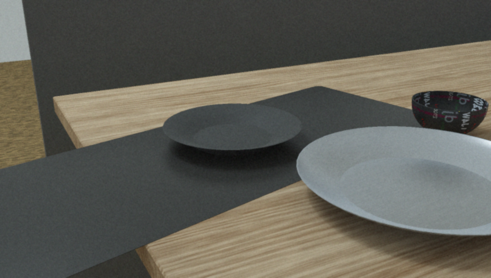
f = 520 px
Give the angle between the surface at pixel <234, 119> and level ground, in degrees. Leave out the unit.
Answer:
24
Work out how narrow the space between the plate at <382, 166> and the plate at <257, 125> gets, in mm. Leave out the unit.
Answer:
32
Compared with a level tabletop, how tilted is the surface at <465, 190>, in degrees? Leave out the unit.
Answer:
0
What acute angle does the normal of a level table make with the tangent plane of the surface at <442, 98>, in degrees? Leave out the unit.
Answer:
9
